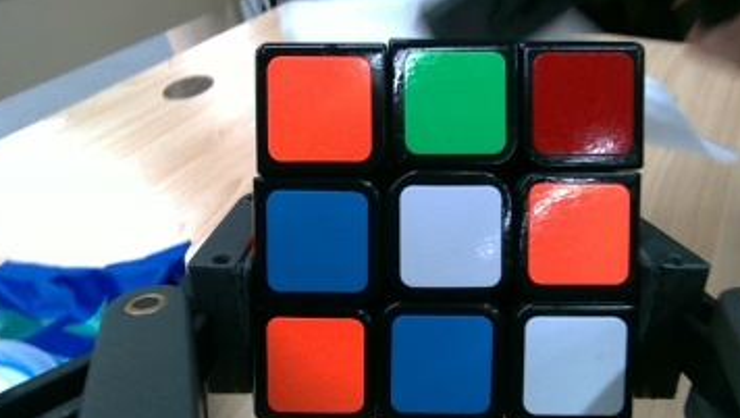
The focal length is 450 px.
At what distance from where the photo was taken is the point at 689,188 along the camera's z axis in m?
0.26

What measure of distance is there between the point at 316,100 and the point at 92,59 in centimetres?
169.2

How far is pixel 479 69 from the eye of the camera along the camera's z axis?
0.224 feet

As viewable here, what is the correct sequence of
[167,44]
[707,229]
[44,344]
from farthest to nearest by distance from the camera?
[167,44], [707,229], [44,344]

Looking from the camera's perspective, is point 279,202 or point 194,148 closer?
point 279,202

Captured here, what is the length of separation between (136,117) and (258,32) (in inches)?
7.85

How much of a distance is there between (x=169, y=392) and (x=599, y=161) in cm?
6.8

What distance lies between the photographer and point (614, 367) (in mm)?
70

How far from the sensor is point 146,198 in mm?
307

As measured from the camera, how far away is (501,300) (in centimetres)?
7.1

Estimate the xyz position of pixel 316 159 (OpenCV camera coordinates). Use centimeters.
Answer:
(-0.8, -0.8, 7.2)

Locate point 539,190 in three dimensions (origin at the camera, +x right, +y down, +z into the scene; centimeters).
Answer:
(2.6, -0.3, 7.0)

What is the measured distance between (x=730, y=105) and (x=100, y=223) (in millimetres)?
438

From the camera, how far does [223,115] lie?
385mm

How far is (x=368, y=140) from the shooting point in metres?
0.07

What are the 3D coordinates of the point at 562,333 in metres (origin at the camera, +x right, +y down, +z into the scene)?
(0.030, 0.020, 0.070)

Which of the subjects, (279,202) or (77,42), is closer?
(279,202)

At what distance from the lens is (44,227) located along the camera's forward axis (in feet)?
0.97

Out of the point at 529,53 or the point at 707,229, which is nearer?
the point at 529,53

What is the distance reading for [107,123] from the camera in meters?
0.40

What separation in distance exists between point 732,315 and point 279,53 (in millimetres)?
76

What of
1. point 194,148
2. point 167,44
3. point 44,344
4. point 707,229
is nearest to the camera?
point 44,344
